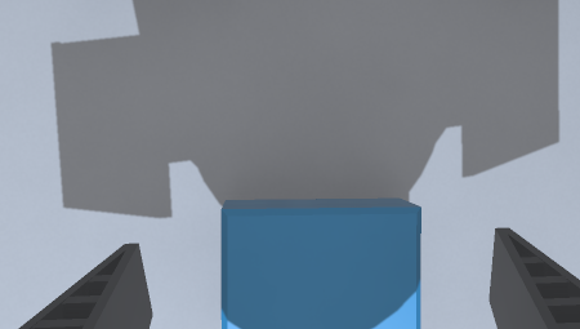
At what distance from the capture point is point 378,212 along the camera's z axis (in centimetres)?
13.5

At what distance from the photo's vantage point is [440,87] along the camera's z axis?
157 mm

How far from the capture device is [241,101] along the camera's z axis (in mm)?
155

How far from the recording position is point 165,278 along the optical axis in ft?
0.511

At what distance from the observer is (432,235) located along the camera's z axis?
159 mm

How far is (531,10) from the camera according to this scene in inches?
6.21

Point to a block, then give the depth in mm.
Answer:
(320,272), 134 mm
